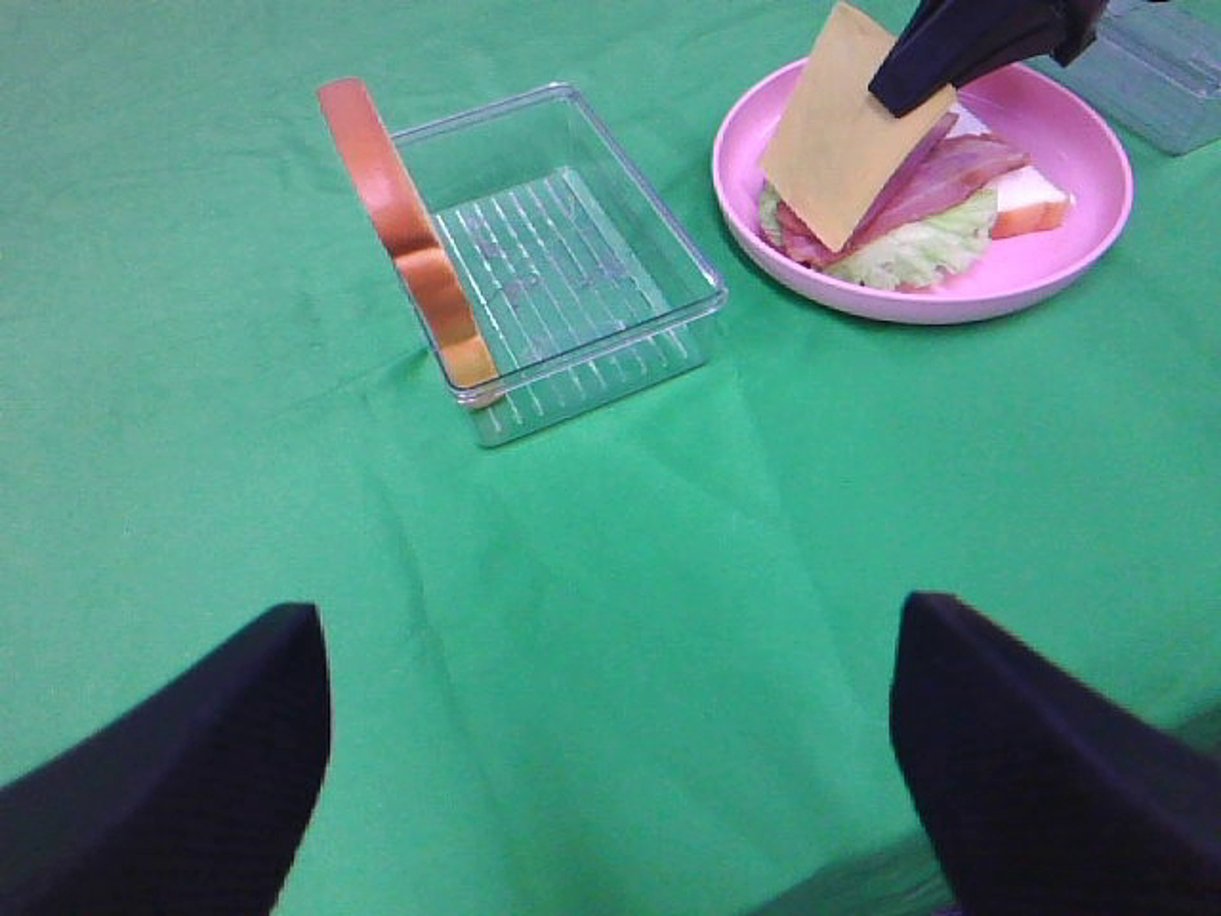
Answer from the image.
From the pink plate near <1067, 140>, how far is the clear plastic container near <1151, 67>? 6.3 cm.
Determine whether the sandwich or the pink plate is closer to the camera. The sandwich.
